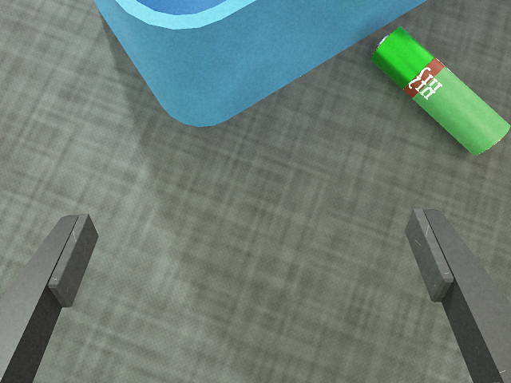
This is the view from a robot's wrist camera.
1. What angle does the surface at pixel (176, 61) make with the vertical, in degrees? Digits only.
0
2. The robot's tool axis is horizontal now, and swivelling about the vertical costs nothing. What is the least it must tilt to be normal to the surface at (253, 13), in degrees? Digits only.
0
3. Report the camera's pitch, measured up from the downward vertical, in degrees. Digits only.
11
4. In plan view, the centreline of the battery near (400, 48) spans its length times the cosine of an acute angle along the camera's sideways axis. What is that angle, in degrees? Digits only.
46
